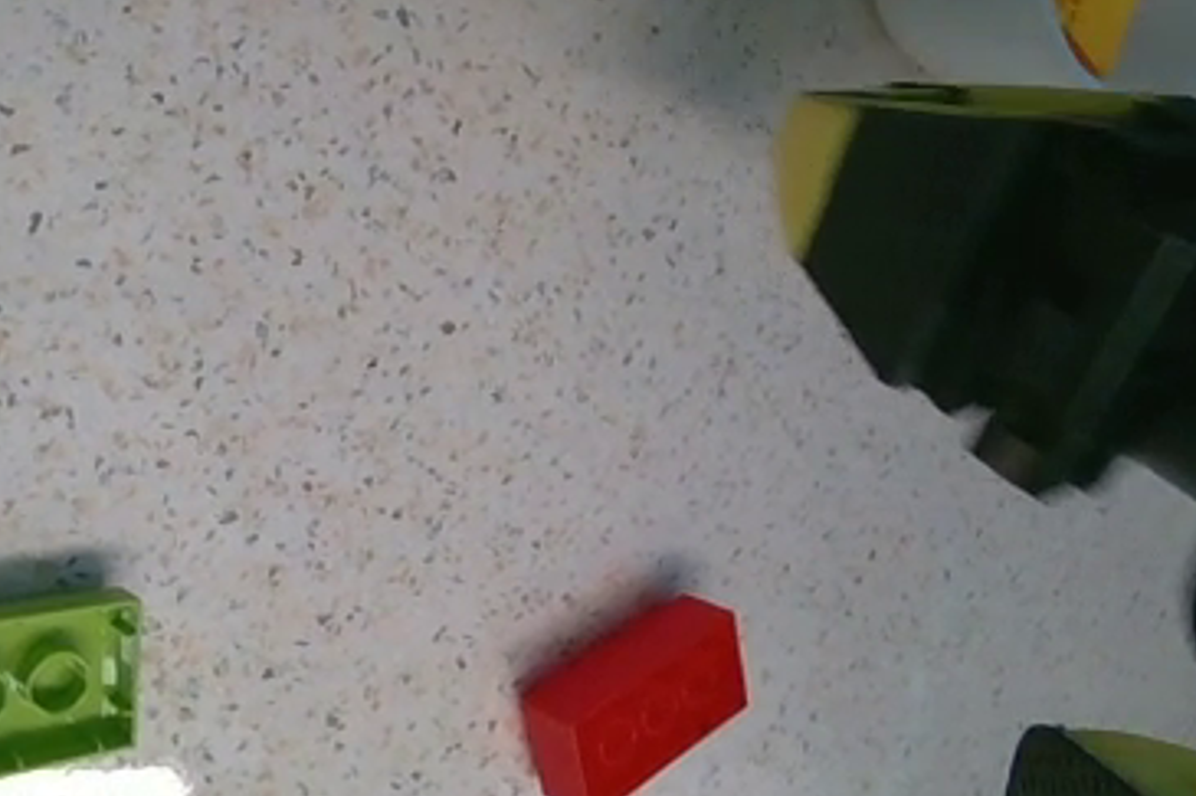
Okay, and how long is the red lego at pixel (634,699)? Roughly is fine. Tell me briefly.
Looks like 0.07 m.
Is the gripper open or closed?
The gripper is open.
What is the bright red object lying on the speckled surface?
A toy building brick
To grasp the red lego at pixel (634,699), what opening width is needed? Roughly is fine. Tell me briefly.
Around 0.04 m across.
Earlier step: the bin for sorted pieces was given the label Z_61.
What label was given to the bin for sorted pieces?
Z_61
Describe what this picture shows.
A red toy brick and a green toy brick lie on a pale speckled surface, with dark and yellow-green gripper fingers at the right and a white and orange-yellow object in the top right corner.
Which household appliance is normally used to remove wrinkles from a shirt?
An iron
